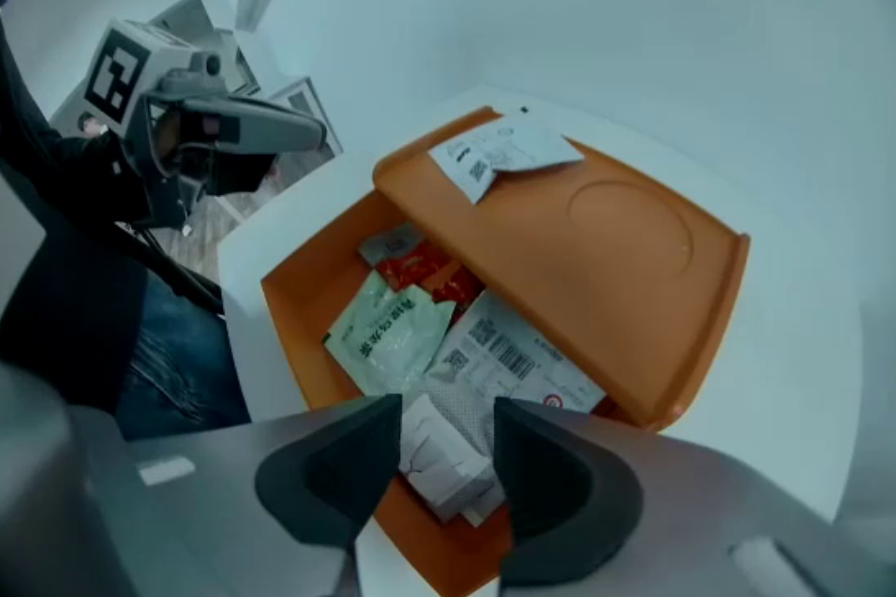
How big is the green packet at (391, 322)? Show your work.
Physical span ≈ 8.6 cm
Endpoints: (359, 388), (410, 285)
Apparent span = √((410 - 359)² + (388 - 285)²) = 115 px
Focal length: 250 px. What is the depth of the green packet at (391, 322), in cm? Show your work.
Depth = focal length × physical span / apparent span = 250 × 8.6 / 115 = 18.7 cm
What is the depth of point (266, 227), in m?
0.307
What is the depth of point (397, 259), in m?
0.207
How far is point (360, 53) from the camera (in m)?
0.711
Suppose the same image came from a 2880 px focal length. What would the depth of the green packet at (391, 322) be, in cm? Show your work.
Depth = focal length × physical span / apparent span = 2880 × 8.6 / 115 = 215.4 cm
